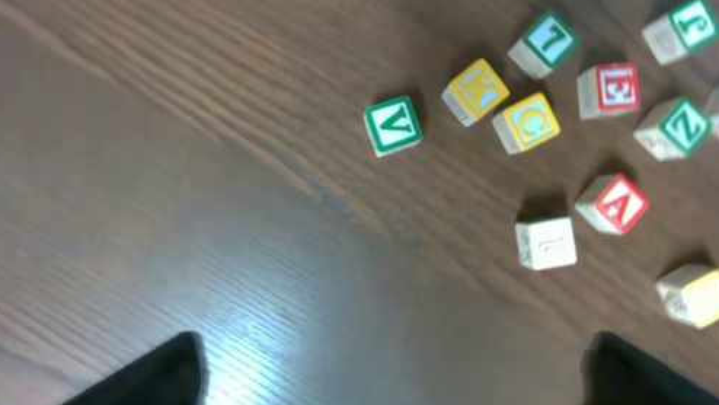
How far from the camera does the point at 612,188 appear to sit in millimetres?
301

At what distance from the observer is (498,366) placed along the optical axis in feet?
1.089

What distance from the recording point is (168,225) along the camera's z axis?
33.2cm

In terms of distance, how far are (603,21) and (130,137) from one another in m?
0.346

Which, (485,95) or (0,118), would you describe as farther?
(0,118)

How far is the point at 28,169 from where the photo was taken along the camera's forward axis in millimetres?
332

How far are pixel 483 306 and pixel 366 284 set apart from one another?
0.085 meters

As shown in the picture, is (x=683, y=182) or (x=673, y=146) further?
(x=683, y=182)

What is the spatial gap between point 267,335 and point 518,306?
0.178 metres

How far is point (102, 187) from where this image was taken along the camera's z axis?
1.090 ft

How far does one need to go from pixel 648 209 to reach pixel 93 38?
41.0 centimetres

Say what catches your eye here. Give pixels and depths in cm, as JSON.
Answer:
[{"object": "cube", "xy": [610, 203], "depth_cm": 30.1}]

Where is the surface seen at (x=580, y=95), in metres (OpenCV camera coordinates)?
(0.159, -0.077, 0.328)

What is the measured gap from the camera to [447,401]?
0.332 meters

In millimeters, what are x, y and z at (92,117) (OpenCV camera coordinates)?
(-181, -58, 332)

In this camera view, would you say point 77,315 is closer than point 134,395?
No

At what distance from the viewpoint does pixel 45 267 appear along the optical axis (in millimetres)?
333

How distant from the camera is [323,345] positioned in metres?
0.332
